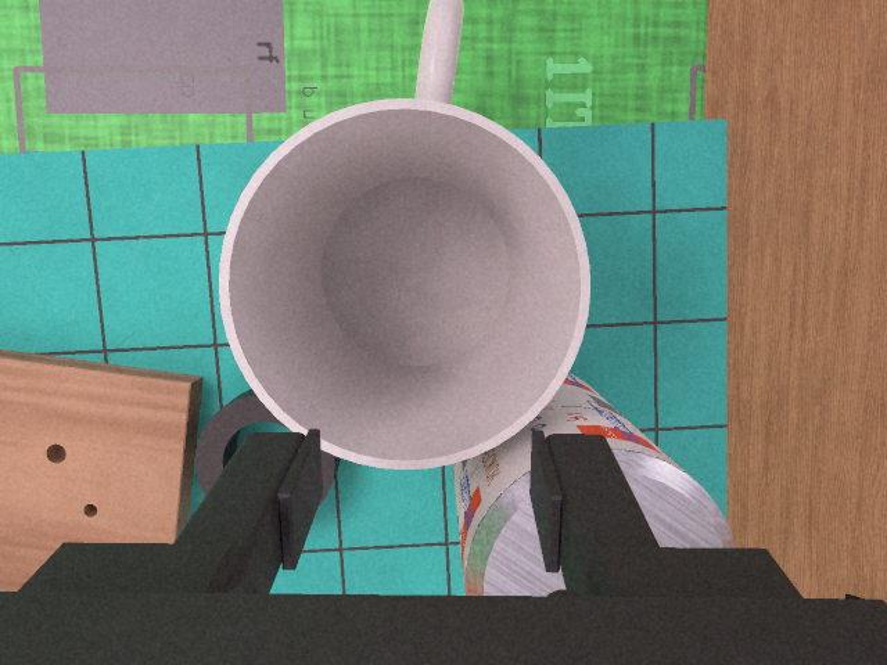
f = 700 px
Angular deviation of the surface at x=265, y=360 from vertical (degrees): 2
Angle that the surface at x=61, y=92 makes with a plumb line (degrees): 90
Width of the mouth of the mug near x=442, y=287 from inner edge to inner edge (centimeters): 8.7
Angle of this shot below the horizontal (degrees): 83
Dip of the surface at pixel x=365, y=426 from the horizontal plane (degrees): 88
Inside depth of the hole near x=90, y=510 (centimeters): 0.7
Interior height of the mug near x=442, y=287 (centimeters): 10.1
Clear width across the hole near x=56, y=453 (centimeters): 0.8
